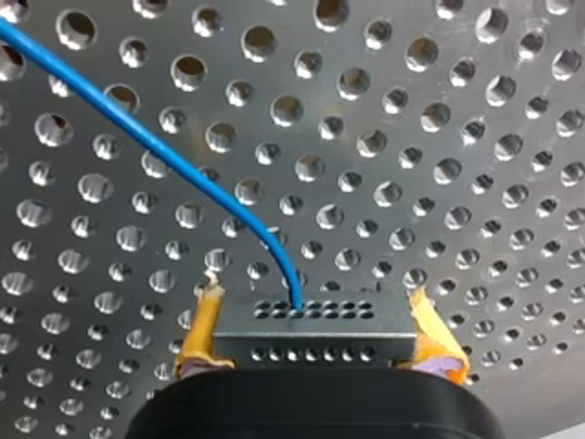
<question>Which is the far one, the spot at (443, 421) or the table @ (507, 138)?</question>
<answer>the table @ (507, 138)</answer>
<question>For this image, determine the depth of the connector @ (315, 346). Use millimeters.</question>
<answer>110mm</answer>
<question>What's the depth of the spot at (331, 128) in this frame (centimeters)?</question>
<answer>16.5cm</answer>
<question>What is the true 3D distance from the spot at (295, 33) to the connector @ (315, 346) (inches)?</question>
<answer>3.3in</answer>
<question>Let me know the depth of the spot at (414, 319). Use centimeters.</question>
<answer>11.8cm</answer>
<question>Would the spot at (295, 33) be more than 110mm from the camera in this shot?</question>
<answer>yes</answer>
